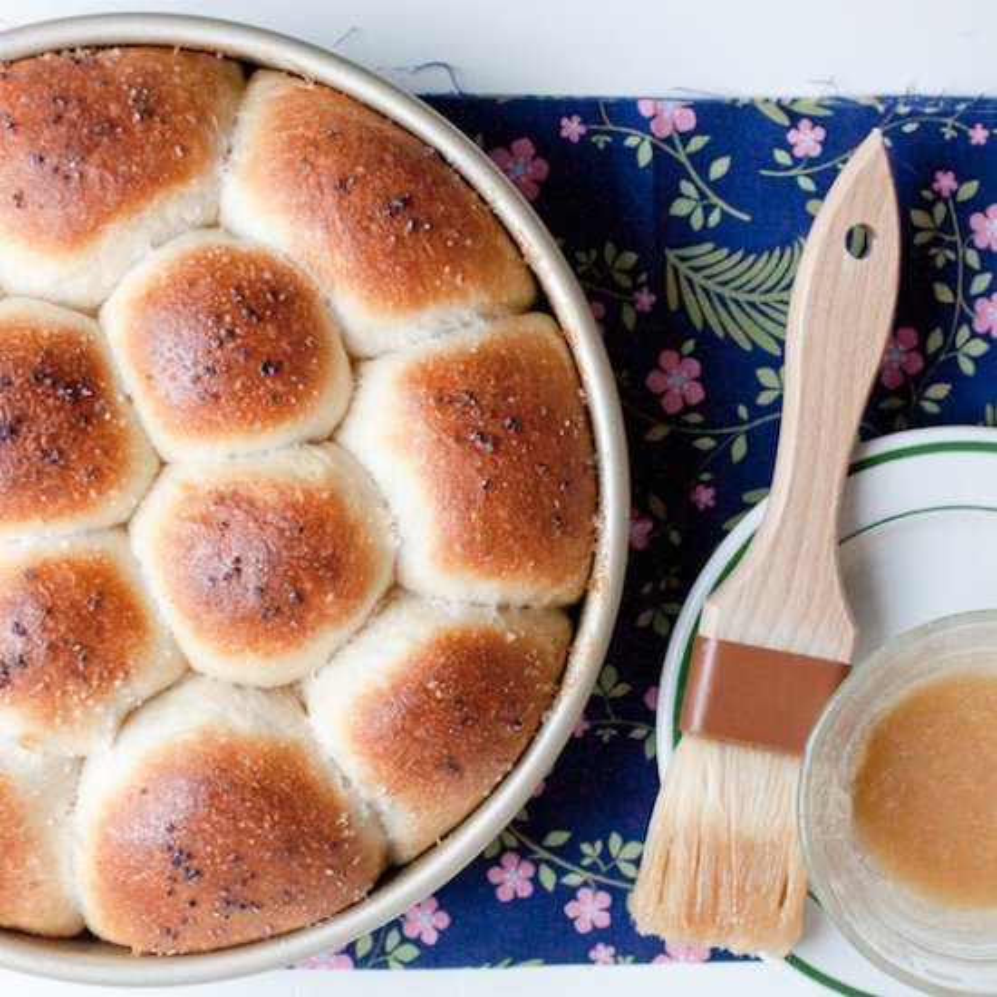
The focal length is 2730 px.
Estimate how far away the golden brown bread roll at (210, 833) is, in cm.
69.0
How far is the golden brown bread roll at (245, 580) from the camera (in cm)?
67.8
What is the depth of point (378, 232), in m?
0.687
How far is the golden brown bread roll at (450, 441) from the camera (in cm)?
68.8
